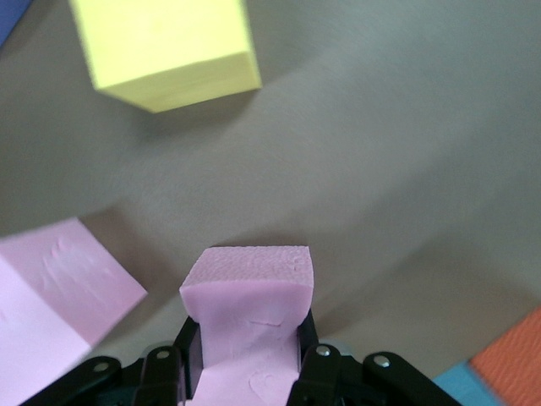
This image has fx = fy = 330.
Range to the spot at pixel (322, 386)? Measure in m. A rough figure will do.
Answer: 0.09 m
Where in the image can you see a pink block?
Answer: (248, 321)
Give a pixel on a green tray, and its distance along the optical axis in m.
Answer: Not found
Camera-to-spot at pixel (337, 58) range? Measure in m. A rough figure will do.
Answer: 0.18 m
